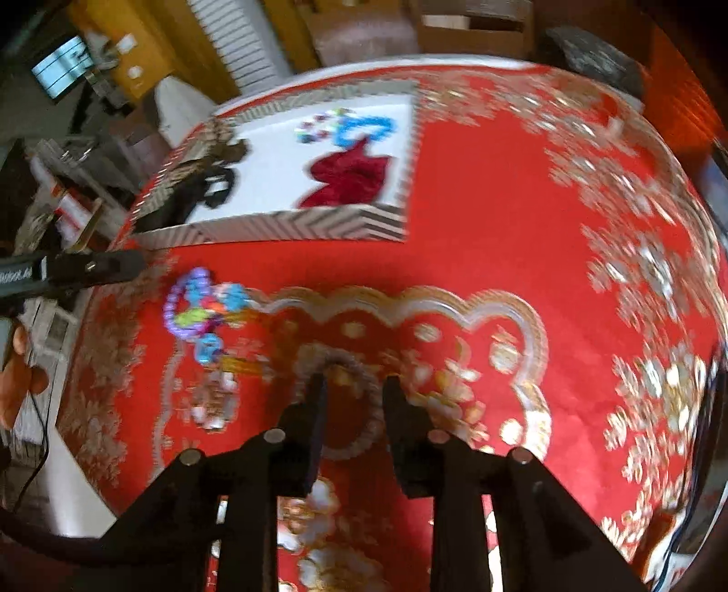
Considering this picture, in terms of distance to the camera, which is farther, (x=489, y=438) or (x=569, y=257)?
(x=569, y=257)

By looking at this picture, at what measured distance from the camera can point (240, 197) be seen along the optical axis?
26.2cm

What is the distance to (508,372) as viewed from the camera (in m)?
0.135

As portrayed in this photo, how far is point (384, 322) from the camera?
6.59 inches

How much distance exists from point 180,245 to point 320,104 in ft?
0.816

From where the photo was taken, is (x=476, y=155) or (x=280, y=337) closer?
(x=280, y=337)

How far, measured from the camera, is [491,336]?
146 mm

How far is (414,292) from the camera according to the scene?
0.558 feet

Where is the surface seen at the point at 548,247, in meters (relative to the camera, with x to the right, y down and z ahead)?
(0.138, -0.044, 0.156)

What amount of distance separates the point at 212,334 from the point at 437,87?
1.339 feet

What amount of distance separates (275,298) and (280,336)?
31 mm

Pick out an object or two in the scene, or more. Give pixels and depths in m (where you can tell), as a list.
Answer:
- tray (282, 228): 0.198 m
- grey braided ring (341, 360)

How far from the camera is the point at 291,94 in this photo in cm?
38.5

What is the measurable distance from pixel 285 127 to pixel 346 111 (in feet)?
0.280

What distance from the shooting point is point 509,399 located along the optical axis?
0.129 m

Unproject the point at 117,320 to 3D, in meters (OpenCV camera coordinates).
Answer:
(-0.291, 0.011, 0.256)

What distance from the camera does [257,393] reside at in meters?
0.170

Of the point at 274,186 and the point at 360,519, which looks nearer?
the point at 360,519
